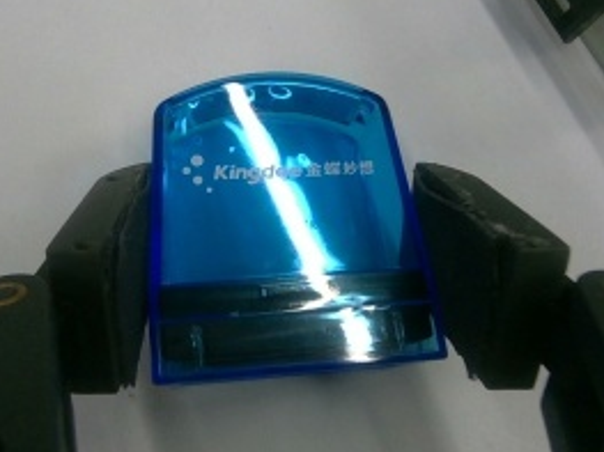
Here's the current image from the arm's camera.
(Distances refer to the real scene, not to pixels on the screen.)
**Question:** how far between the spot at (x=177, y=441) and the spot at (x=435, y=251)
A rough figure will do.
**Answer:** 6 centimetres

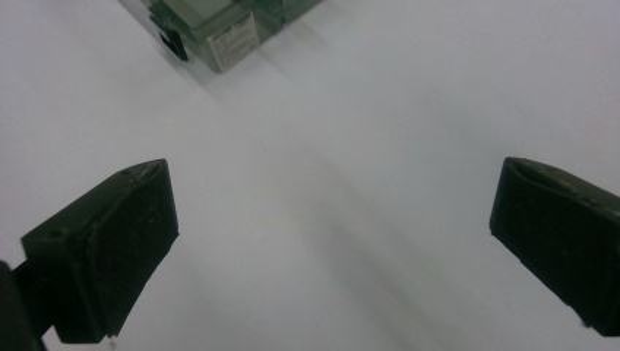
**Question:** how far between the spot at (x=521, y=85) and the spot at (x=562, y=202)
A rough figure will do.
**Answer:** 17 centimetres

